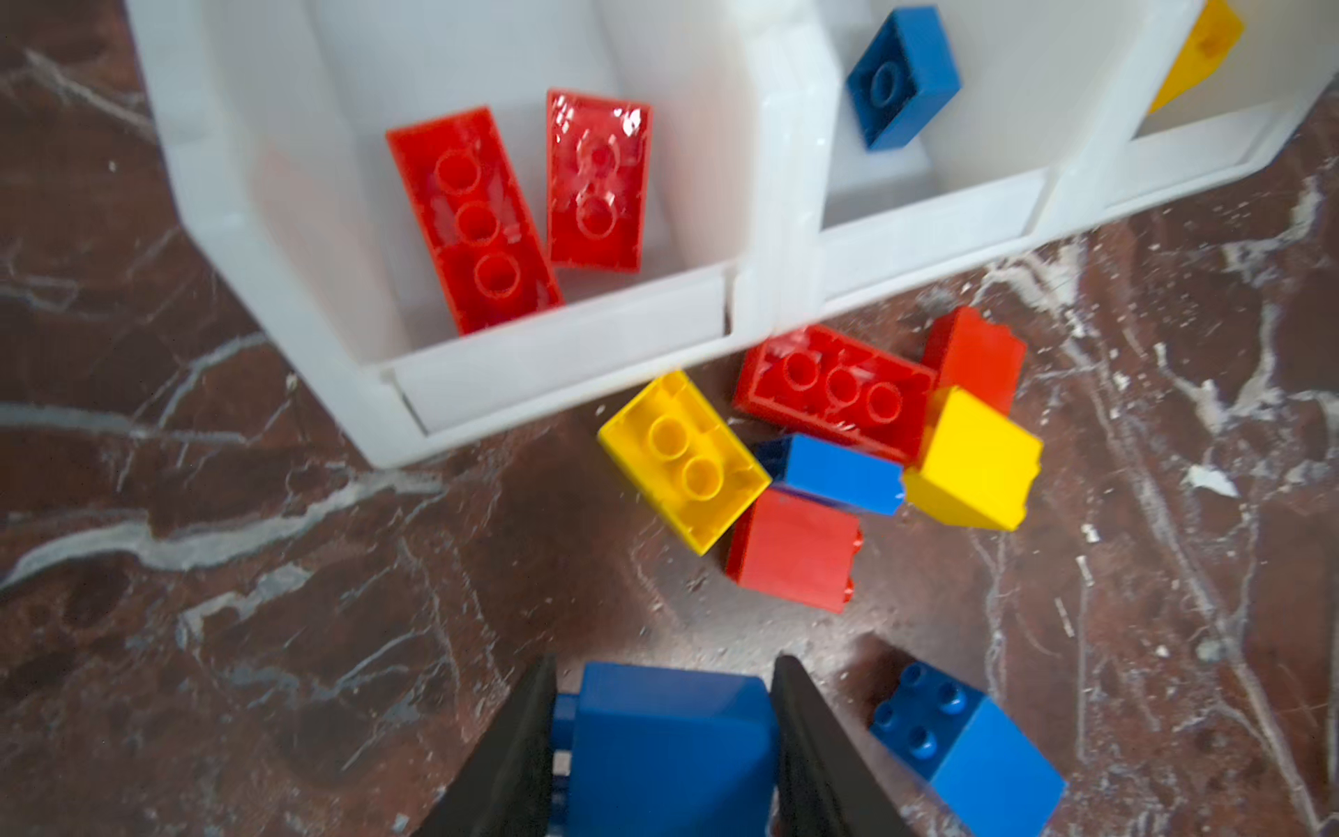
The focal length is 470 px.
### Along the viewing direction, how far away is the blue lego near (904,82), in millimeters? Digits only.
177

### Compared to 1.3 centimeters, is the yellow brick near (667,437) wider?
Yes

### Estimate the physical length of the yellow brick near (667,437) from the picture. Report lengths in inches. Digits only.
1.9

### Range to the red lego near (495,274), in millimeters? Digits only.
145

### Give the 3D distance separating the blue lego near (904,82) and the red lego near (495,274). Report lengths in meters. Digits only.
0.164

